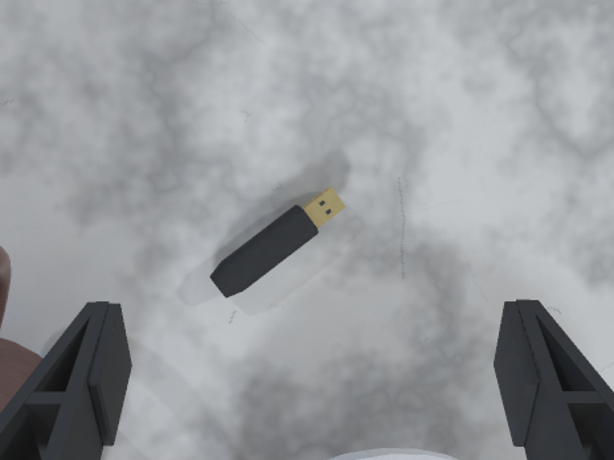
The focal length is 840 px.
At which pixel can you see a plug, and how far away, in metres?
[275,243], 0.267 metres

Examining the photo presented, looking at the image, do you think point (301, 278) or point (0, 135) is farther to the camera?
point (301, 278)

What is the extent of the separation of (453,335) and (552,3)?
11.8cm

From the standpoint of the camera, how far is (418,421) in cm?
29.5

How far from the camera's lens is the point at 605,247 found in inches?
11.84

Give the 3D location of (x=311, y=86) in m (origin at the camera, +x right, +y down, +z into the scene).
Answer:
(0.001, -0.047, 0.274)

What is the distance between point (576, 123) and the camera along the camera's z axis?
293 millimetres

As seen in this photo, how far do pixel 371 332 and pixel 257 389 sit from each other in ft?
0.143

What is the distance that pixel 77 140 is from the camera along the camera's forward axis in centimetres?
26.2

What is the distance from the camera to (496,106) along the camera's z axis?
28.7 cm

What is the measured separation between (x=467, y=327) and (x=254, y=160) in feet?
0.312

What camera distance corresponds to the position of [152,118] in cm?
26.6

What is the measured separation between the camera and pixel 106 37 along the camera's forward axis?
0.854 feet

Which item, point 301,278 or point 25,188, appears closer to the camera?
point 25,188

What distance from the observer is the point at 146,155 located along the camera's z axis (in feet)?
0.875

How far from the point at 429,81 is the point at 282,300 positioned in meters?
0.088

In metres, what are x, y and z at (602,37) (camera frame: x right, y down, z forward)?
(0.101, -0.066, 0.291)
